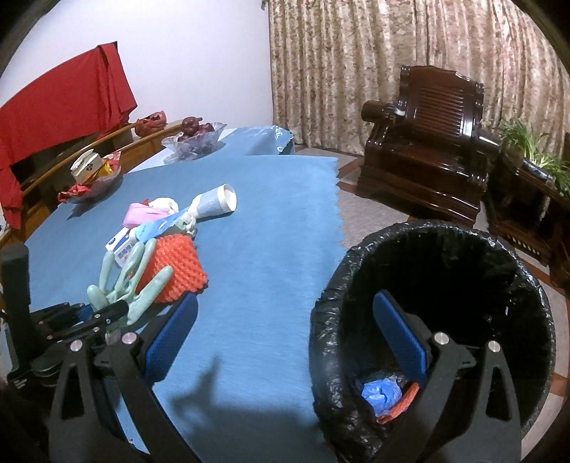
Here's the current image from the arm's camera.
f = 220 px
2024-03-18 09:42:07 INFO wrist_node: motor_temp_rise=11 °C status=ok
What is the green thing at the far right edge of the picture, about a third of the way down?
A leafy plant
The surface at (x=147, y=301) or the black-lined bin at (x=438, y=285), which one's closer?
The surface at (x=147, y=301)
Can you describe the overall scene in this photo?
A table with a blue surface holds a cluster of assorted items on its left side, and a large, round, black container stands to the right with a few crumpled things at the bottom. Behind them are a dark wooden armchair, patterned curtains and a green plant. Dark robot gripper parts reach in from the lower edge of the picture.
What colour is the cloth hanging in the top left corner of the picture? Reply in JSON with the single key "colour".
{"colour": "red"}
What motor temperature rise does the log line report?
The log line reports a motor temperature rise of 11 °C.
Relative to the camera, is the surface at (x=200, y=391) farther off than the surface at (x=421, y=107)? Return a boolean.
False
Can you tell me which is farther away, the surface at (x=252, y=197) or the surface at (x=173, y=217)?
The surface at (x=252, y=197)
